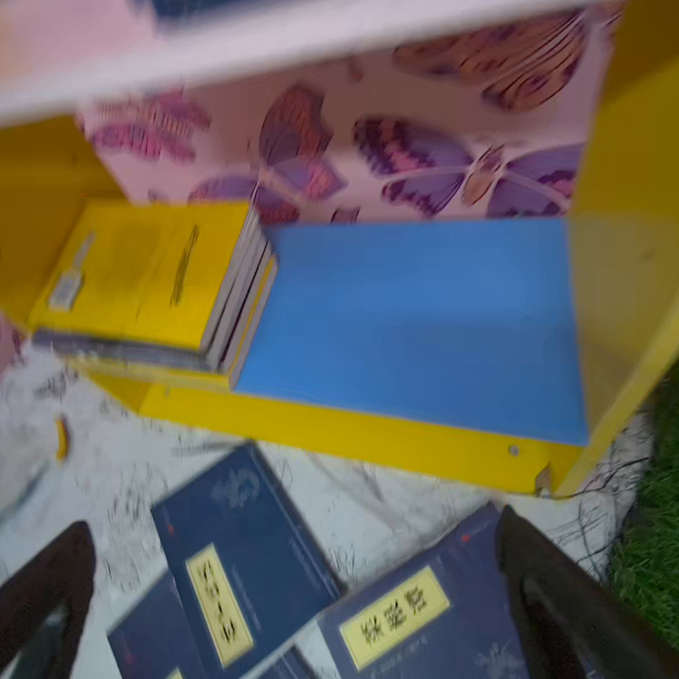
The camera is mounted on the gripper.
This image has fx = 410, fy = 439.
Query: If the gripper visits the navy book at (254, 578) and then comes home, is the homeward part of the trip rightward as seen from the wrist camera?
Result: Yes
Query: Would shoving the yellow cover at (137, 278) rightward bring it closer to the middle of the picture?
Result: Yes
